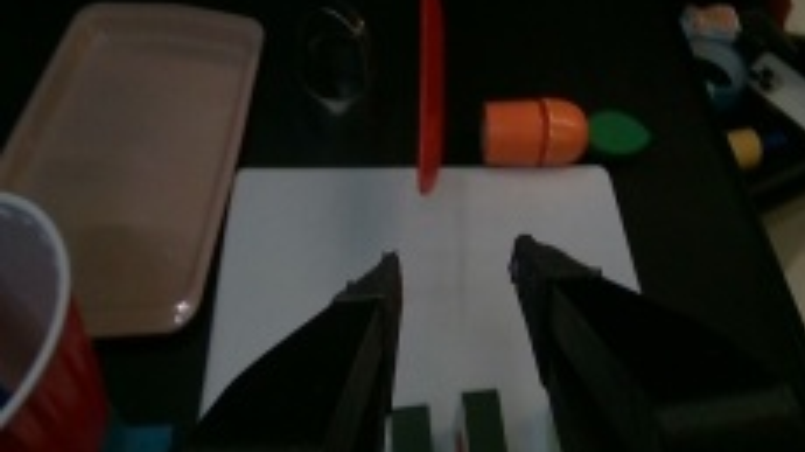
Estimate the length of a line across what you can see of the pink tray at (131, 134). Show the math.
Real span ≈ 14.2 cm
Opposite edges: (12, 139), (227, 190)
Span in the image = √((227 − 12)² + (190 − 139)²) = 221 px
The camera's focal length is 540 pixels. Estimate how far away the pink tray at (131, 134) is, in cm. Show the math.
Distance = focal length × real span ÷ span in the image = 540 × 14.2 ÷ 221 = 34.7 cm
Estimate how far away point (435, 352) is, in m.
0.31
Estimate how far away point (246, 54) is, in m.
0.41
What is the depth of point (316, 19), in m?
0.36
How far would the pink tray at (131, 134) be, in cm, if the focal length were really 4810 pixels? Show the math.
Distance = focal length × real span ÷ span in the image = 4810 × 14.2 ÷ 221 = 309.1 cm
